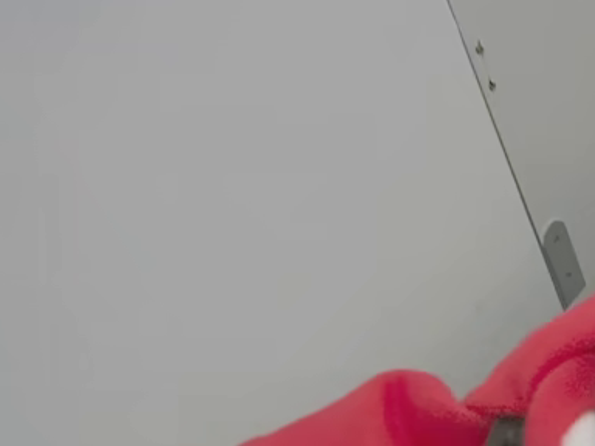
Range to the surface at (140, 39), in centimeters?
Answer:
About 47.2cm.
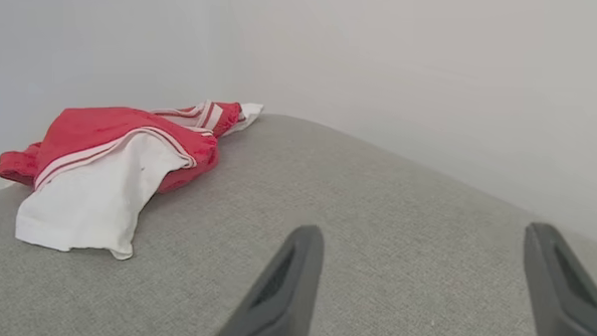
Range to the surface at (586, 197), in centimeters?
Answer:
About 52.6cm.
